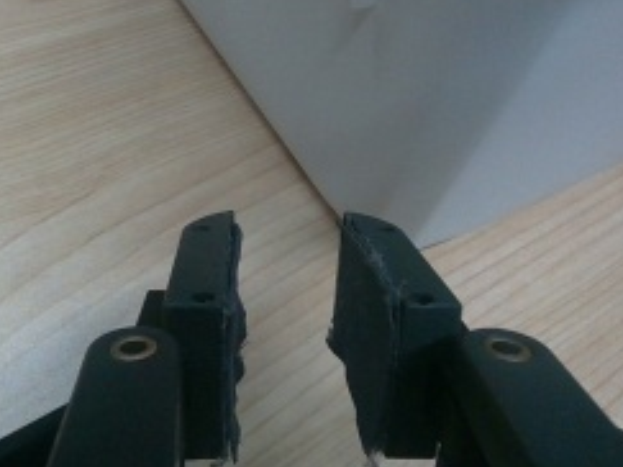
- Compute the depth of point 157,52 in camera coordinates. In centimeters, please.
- Close to 18.7 centimeters.
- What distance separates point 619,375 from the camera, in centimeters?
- Its depth is about 15.5 centimeters.
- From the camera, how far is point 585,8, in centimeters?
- That's 9.9 centimeters.
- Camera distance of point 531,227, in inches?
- Close to 6.9 inches.
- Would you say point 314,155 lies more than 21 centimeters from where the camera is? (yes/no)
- No.
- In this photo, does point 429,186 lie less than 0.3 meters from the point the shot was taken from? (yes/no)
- Yes.
